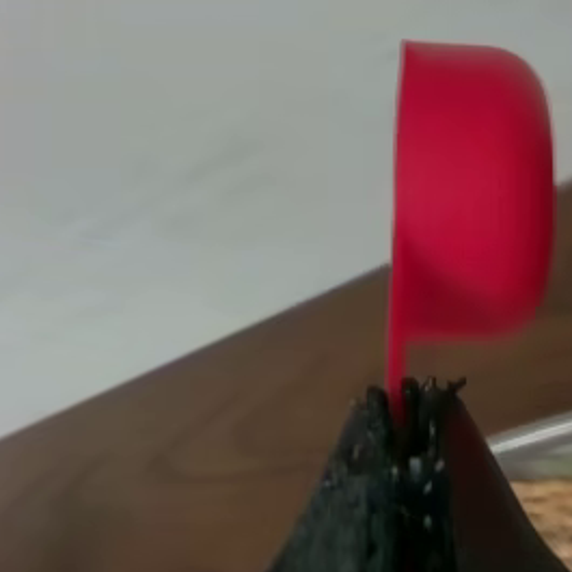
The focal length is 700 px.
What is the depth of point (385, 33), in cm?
41.3
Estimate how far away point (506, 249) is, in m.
0.10
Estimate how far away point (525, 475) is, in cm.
28.2
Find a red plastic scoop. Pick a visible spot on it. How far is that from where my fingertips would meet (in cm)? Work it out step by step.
Where the fingertips would meet: at (388, 465), depth ≈ 9.5 cm
Red plastic scoop: at (475, 169), depth ≈ 9.5 cm
Forward = object depth − fingertip depth = 9.5 − 9.5 = 0.0 cm
Right of the fingertips ≈ 1.2 cm
Down from the fingertips ≈ -4.0 cm
Distance = √(forward² + right² + down²) = √(0.0² + 1.2² + (-4.0)²) = 4.2 cm
